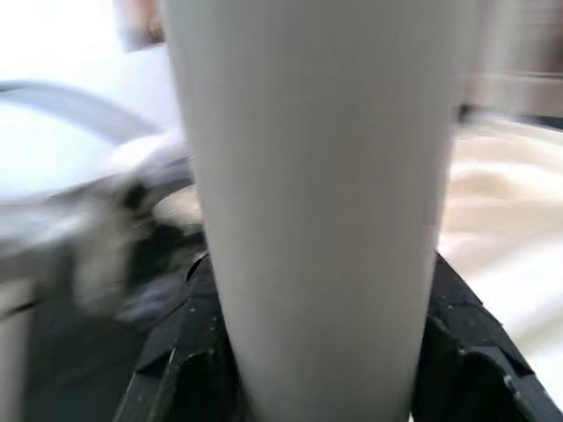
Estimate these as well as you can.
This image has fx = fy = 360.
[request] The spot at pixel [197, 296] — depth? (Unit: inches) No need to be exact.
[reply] 3
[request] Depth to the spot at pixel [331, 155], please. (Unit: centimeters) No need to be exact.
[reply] 5
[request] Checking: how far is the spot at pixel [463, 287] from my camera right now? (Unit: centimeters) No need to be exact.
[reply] 7
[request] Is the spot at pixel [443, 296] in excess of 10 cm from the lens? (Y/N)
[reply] N.
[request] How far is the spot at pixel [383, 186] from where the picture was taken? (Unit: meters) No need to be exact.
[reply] 0.05
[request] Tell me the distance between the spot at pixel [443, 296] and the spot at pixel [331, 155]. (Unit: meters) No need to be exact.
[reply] 0.04
